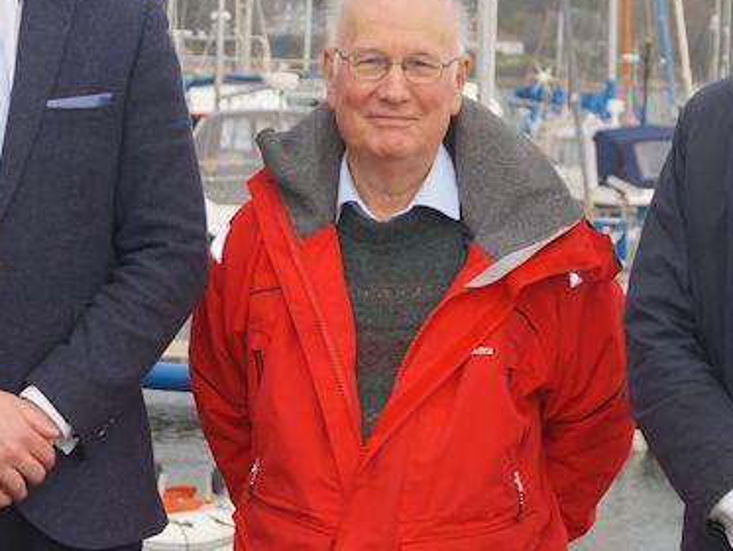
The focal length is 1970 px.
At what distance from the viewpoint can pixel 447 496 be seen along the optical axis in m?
2.72

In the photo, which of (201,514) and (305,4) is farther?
(305,4)

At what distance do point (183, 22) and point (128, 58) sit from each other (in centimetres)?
4649

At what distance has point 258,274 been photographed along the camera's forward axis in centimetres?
283

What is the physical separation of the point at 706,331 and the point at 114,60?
913 millimetres

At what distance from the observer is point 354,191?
288cm

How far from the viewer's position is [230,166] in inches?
992

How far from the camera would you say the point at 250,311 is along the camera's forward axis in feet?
9.29

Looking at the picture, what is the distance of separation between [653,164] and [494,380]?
78.4 ft

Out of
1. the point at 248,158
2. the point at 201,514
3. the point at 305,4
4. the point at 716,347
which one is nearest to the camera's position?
the point at 716,347

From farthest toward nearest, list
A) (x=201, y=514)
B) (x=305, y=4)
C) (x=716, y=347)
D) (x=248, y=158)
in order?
(x=305, y=4) → (x=248, y=158) → (x=201, y=514) → (x=716, y=347)

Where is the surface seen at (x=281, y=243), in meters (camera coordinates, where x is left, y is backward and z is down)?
(0.12, -2.81, -0.05)

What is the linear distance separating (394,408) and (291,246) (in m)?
0.28

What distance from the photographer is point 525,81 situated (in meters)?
50.3

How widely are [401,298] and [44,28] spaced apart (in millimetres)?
630

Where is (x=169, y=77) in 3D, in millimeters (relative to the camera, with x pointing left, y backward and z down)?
(284, -2842, -285)

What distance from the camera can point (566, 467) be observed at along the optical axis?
293 cm

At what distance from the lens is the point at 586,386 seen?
9.43 feet

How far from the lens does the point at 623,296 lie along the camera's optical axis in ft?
9.92

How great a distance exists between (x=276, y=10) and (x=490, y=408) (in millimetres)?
54144

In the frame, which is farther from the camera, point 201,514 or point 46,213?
point 201,514

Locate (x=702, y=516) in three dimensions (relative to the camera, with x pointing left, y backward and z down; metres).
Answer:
(-0.44, -2.60, 0.32)
